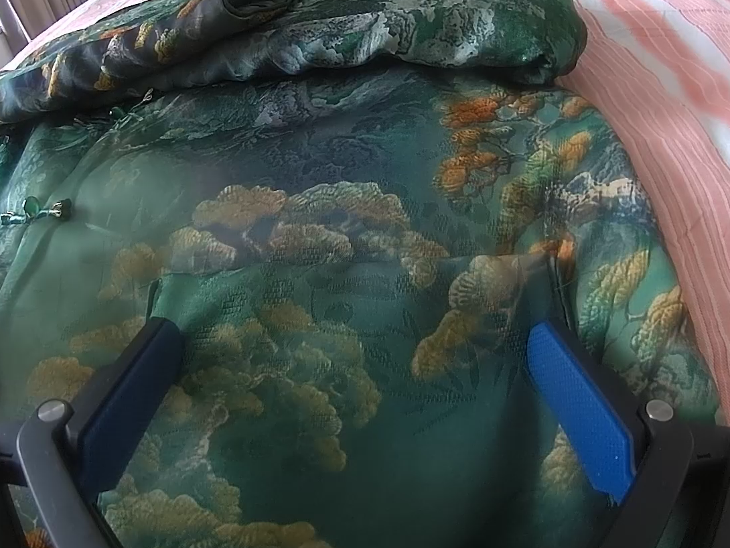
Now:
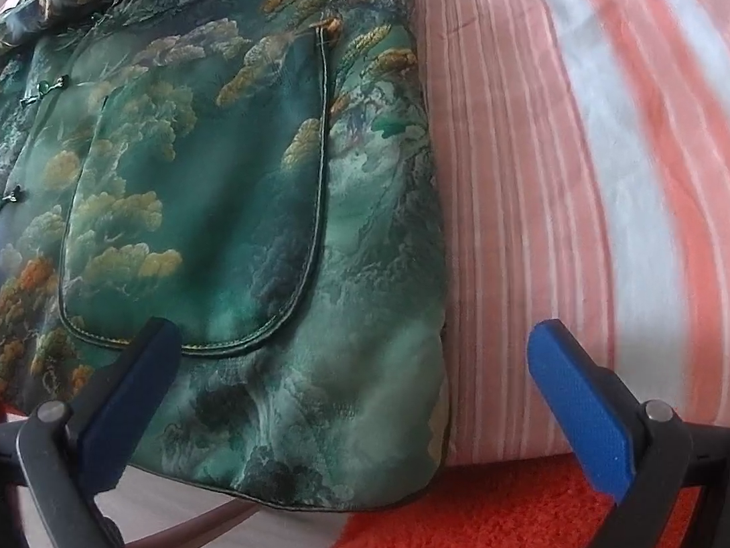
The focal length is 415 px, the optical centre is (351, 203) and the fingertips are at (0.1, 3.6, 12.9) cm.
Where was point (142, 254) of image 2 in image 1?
out of view
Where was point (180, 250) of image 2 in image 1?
out of view
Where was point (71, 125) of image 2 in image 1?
[80, 301]
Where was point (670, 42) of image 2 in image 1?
out of view
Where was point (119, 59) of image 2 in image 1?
[164, 204]
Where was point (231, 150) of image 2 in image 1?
[465, 463]
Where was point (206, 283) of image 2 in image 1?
out of view
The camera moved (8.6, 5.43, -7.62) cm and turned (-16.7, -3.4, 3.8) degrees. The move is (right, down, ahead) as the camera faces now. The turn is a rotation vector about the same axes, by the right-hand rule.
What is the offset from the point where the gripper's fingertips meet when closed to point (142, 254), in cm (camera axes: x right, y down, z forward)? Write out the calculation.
Same point in image 1: out of view, so can't triangulate
Depth: about 15.6 cm
Right of the camera: about -8.7 cm
Down from the camera: about 2.1 cm
From the fingertips = (right, down, depth) - fingertips = (-8.7, 2.1, 15.6) - (0.1, 3.6, 12.9) = (-8.8, -1.5, 2.7) cm
Would closing now pinch that exact spot? no
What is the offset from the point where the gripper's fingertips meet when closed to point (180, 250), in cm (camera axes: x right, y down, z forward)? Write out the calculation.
Same point in image 1: out of view, so can't triangulate
Depth: about 15.2 cm
Right of the camera: about -6.7 cm
Down from the camera: about 1.8 cm
From the fingertips = (right, down, depth) - fingertips = (-6.7, 1.8, 15.2) - (0.1, 3.6, 12.9) = (-6.8, -1.8, 2.3) cm
Would closing now pinch that exact spot? no
